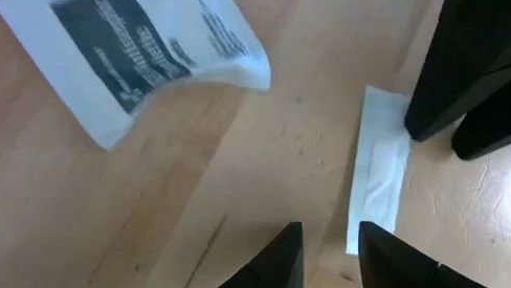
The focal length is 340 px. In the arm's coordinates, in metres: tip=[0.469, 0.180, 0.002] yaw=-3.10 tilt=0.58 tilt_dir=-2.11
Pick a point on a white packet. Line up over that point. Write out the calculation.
White packet: at (111, 44)
Going straight down, the gripper lands at: (330, 239)
Error right in the picture ≈ -0.068 m
Error up in the picture ≈ 0.053 m
Picture right, in the arm's axes = (cos(yaw), sin(yaw)) = (cos(-3.10), sin(-3.10)) = (-0.999, -0.042)
Picture up, in the arm's axes = (-sin(yaw), cos(yaw)) = (0.042, -0.999)
Move = error right * picture right + error up * picture up = -0.068 * (-0.999, -0.042) + 0.053 * (0.042, -0.999) = (0.070, -0.050) m
Goal = tip + move = (0.469, 0.180) + (0.070, -0.050) = (0.539, 0.130) m
Distance to move = sqrt(0.070^2 + (-0.050)^2) = 0.086 m
Lined up before moving (within 0.02 m)? 0.086 >= 0.02, so no
